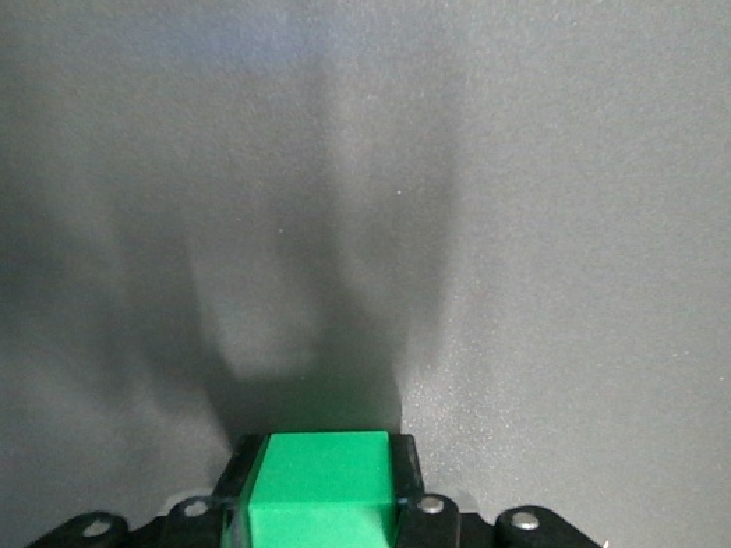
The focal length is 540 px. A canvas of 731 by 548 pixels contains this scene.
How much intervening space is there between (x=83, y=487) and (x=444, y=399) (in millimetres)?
112

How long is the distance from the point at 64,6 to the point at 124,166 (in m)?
0.037

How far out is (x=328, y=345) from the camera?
153 millimetres

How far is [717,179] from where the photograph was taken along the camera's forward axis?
14.7 cm

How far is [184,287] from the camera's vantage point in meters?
0.145

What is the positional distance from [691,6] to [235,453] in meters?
0.165

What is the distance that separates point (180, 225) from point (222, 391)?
4.9cm

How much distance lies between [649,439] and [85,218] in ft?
0.583

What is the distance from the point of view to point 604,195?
146 mm

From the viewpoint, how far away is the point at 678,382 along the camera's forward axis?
164mm

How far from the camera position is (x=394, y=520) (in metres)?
0.122

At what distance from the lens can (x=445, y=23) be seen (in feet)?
0.431

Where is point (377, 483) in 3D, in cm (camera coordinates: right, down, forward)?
(0.3, 5.0, 12.9)

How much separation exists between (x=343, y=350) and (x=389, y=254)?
31 mm

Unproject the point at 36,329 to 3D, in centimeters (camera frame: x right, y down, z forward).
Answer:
(-8.9, 1.5, 14.5)

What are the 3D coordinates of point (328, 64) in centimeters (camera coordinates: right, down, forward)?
(-0.9, -5.1, 13.2)

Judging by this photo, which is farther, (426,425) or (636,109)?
(426,425)

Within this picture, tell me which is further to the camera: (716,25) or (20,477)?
(20,477)

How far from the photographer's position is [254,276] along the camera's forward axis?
0.146 metres

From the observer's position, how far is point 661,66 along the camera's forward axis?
138mm

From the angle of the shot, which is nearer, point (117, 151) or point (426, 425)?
point (117, 151)
